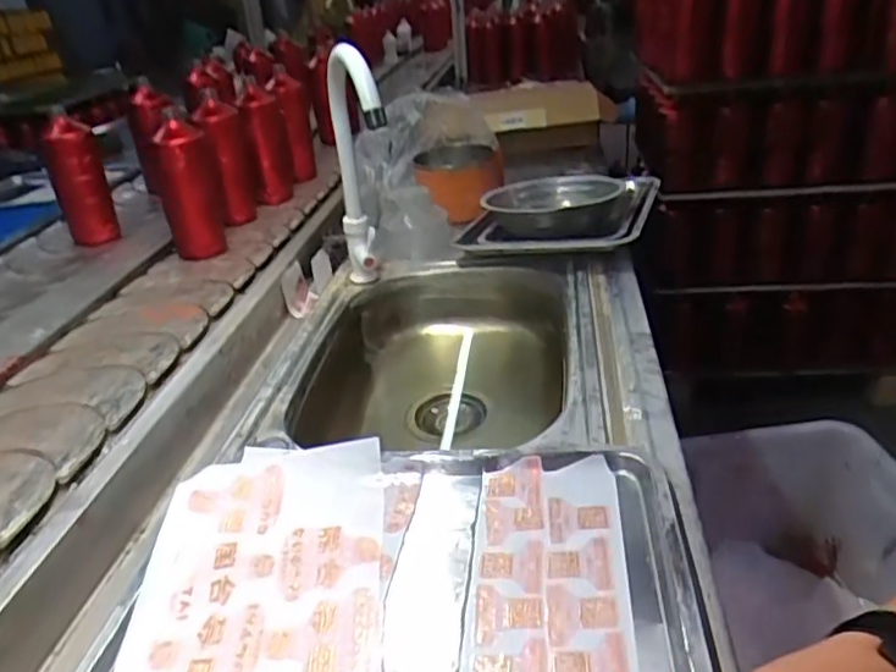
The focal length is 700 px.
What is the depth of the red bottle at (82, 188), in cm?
113.4
